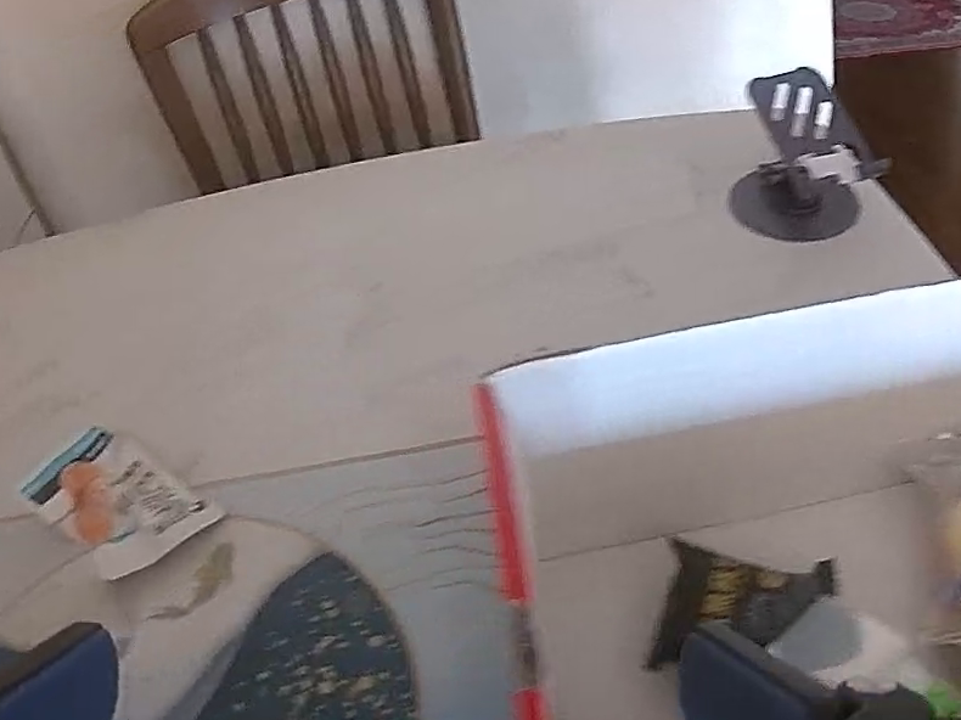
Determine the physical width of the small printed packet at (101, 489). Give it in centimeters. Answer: 5.9
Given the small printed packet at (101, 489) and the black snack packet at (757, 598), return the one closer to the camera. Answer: black snack packet
